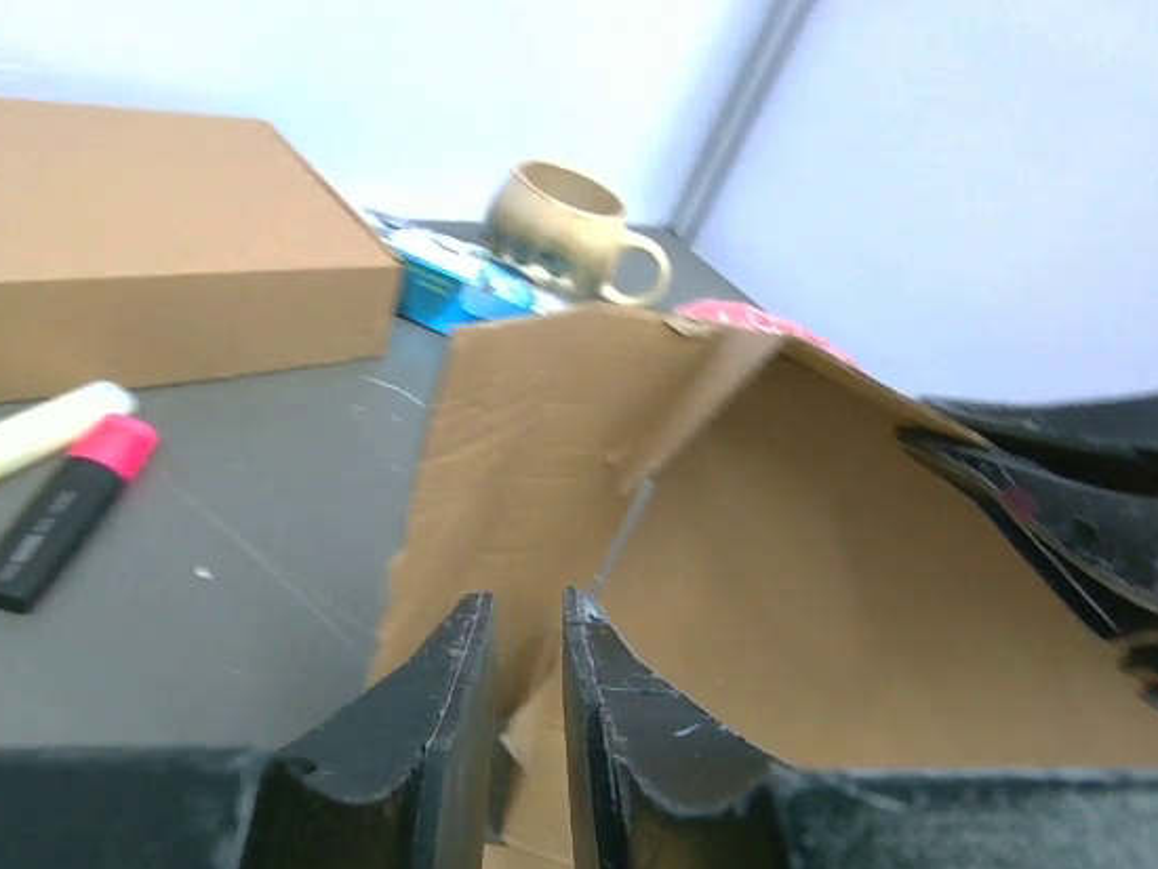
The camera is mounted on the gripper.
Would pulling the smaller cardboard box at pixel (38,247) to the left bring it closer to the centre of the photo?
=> No
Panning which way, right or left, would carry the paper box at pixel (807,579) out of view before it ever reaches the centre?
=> Left
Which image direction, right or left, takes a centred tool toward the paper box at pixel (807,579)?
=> Right
